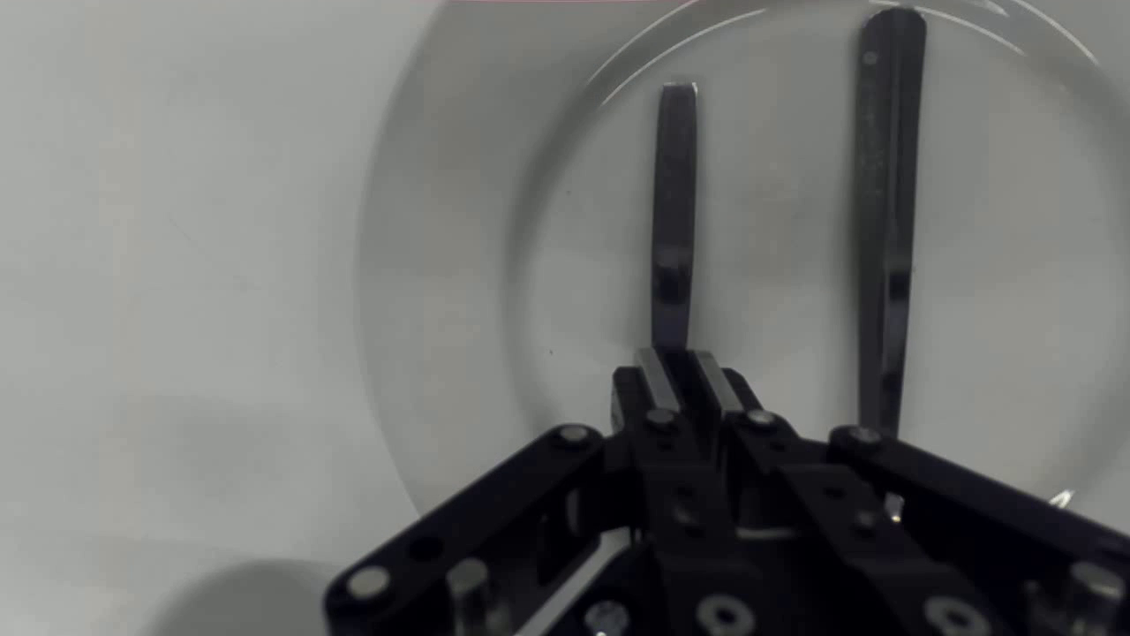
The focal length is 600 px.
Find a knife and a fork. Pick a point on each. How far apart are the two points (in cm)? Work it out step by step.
Knife: at (675, 177), depth ≈ 17.3 cm
Fork: at (892, 177), depth ≈ 16.6 cm
Gap in the image plane ≈ 5.8 cm
Depth gap = 17.3 − 16.6 = 0.7 cm
Total distance = √(gap in the image plane² + depth gap²) = √(5.8² + 0.7²) = 5.8 cm
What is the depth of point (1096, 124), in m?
0.16
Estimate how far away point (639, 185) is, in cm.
17.6
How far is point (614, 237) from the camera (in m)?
0.18
